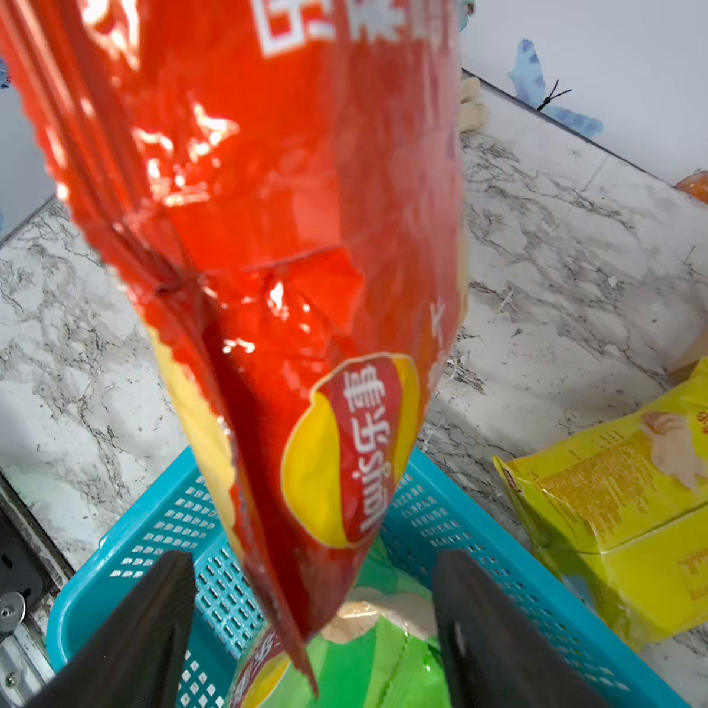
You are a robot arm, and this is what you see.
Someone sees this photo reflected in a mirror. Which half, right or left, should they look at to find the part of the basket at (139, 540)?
right
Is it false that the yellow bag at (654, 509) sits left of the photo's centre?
yes
